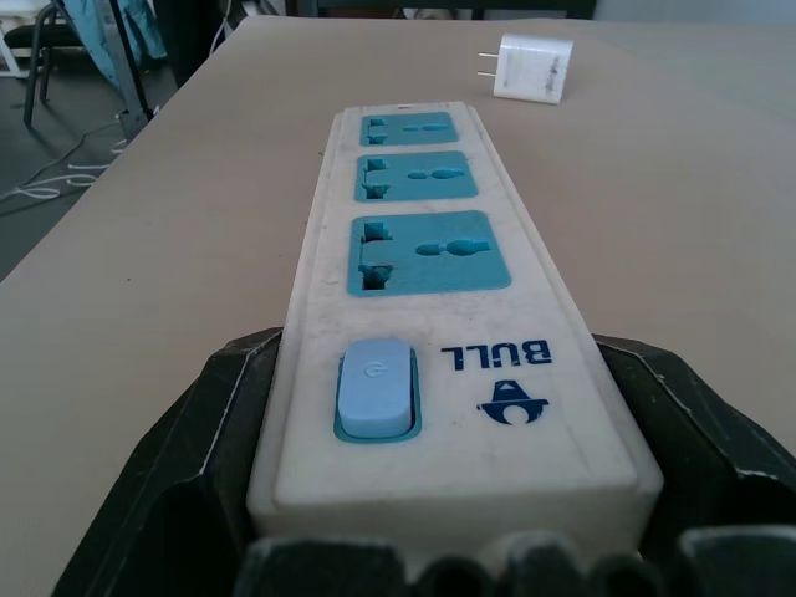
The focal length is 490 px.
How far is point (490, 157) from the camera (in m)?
0.151
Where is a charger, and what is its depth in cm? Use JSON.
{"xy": [531, 69], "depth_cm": 31.0}
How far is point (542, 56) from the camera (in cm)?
30.7
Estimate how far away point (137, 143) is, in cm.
26.2
